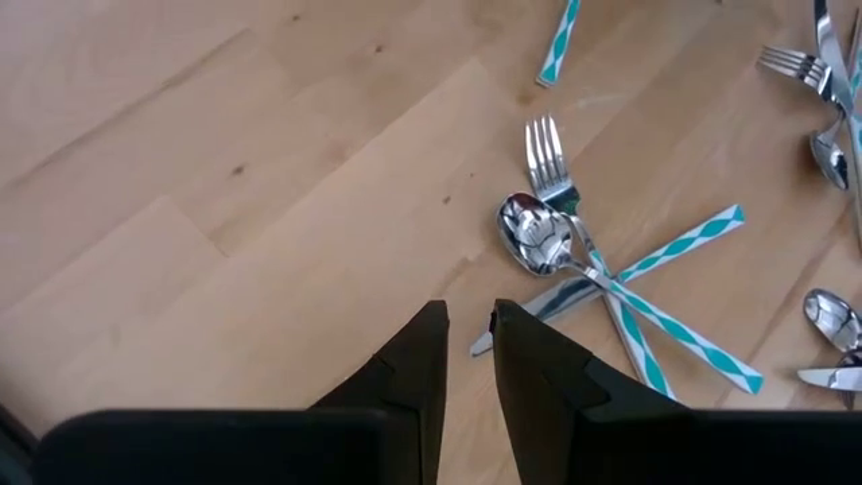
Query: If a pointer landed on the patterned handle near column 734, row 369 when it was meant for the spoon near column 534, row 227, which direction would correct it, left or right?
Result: left
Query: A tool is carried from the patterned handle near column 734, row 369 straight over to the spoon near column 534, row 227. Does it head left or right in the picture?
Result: left
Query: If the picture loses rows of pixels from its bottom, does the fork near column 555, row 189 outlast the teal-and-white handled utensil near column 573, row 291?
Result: yes
